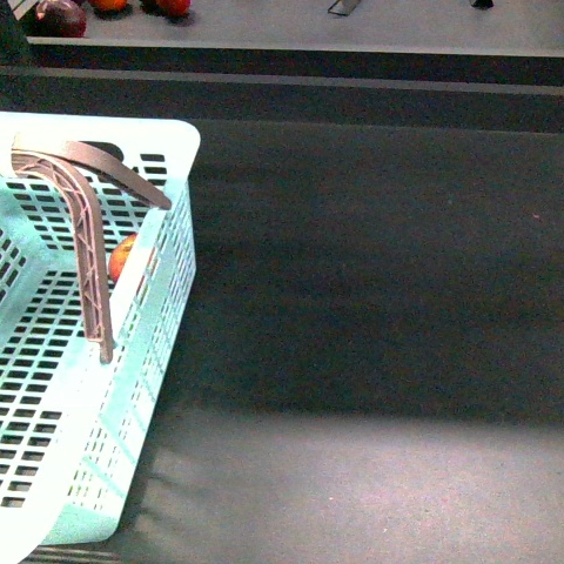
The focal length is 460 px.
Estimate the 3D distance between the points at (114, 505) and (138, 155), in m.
0.355
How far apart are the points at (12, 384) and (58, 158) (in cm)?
37.2
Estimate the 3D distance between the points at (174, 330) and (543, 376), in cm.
44.7
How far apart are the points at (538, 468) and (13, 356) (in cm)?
58.3
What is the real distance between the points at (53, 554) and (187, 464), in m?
0.173
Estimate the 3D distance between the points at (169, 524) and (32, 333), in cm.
29.7
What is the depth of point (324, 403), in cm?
49.6
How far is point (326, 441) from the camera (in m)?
0.480
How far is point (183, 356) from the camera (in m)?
0.487
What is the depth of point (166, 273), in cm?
46.1
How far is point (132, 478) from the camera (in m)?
0.434
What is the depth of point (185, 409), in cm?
48.7
